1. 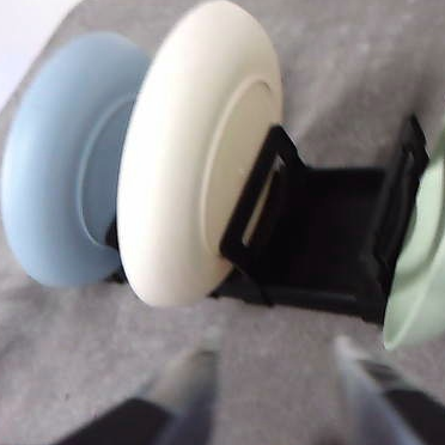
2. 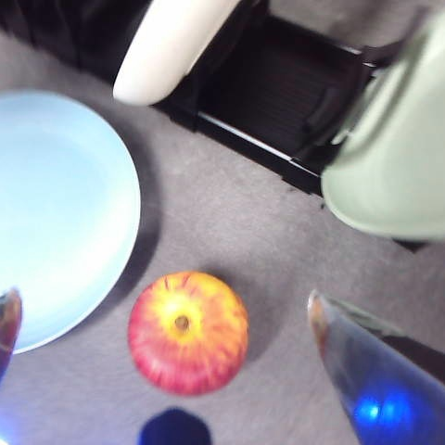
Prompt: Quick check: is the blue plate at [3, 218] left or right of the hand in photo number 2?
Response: left

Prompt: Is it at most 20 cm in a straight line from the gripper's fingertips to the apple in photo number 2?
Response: yes

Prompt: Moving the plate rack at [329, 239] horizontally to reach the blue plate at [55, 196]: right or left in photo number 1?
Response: left

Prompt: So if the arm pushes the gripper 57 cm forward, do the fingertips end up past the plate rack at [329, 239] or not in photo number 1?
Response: yes

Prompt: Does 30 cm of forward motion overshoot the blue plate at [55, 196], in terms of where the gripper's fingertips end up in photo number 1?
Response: yes

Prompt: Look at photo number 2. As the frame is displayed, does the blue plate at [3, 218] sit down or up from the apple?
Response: up

